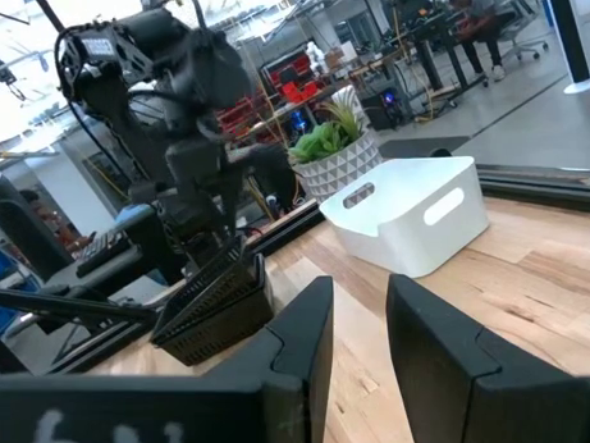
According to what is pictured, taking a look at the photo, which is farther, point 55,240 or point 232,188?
point 55,240

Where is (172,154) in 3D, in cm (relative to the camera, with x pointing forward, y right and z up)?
(45.9, -13.3, 7.3)

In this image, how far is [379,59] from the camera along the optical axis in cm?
408.1

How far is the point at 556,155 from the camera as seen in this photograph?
7.837 feet

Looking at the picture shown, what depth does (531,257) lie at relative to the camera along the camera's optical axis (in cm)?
38.6

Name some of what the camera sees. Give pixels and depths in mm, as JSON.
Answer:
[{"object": "potted green plant", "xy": [337, 142], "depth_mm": 713}]

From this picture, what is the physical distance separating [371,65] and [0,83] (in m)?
3.607

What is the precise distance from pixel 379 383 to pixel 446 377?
11.89 inches

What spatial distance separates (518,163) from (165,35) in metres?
2.636

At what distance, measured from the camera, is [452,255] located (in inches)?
18.08

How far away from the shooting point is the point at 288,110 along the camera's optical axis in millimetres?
3977

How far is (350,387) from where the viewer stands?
36.2 centimetres

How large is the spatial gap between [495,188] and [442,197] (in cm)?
13.4

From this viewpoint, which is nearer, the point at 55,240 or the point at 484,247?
the point at 484,247

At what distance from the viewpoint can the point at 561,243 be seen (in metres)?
0.382

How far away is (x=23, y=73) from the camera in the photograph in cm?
419.2

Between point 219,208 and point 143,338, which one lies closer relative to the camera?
point 219,208

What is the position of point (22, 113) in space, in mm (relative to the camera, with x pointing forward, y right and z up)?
(4238, -2682, 1066)
